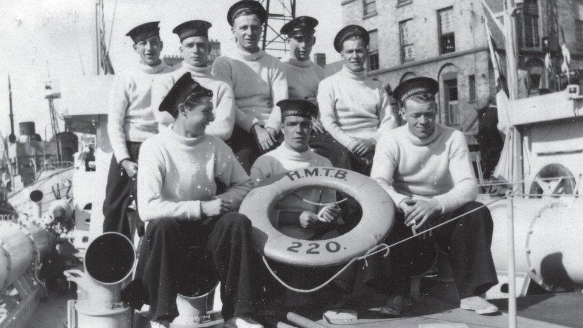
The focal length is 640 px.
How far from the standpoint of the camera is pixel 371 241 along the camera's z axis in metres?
3.55

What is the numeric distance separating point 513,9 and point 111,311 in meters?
9.62

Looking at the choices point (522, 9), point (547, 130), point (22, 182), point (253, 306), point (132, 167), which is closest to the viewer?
point (253, 306)

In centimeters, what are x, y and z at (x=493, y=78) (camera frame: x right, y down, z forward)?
(652, -276, 2066)

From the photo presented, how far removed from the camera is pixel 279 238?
11.6 ft

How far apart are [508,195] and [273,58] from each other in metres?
2.73

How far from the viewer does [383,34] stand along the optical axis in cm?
2417

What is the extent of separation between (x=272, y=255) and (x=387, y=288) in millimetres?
781

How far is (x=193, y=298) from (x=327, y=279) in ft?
2.58

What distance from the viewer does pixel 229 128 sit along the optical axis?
4.50m

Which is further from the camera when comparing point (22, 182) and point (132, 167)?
point (22, 182)

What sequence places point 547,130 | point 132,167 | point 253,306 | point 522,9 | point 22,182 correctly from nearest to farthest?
point 253,306 < point 132,167 < point 547,130 < point 522,9 < point 22,182

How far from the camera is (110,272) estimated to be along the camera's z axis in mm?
3746

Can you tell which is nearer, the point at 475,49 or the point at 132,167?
the point at 132,167

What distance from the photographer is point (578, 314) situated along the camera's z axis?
377cm

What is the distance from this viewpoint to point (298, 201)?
13.3 ft

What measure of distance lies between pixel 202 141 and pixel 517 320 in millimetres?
2009

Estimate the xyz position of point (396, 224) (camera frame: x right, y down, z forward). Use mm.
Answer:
(639, 369, 3883)

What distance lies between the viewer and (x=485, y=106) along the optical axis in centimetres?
1934

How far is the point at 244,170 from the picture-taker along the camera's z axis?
13.0 feet

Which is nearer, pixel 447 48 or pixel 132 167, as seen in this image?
pixel 132 167

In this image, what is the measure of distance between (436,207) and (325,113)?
152 cm

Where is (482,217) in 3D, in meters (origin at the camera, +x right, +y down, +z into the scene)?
(1.07, 0.30, 3.59)
